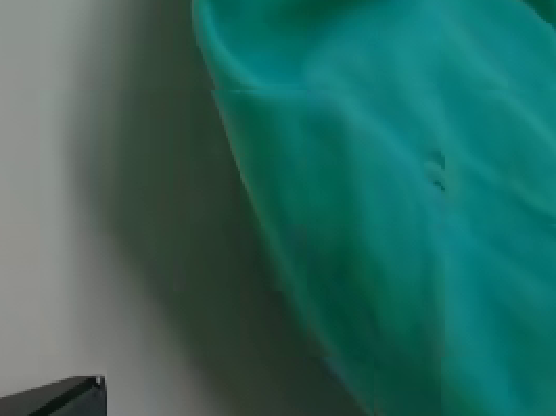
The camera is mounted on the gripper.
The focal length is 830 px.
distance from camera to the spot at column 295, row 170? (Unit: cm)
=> Approximately 9.9 cm.
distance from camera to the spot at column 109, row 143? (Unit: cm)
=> Approximately 12.0 cm.
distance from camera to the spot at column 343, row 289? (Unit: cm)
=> Approximately 10.2 cm.
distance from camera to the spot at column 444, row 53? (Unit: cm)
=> Approximately 11.9 cm.
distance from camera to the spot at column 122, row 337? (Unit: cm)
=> Approximately 11.2 cm.
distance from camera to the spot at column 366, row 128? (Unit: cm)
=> Approximately 10.1 cm.
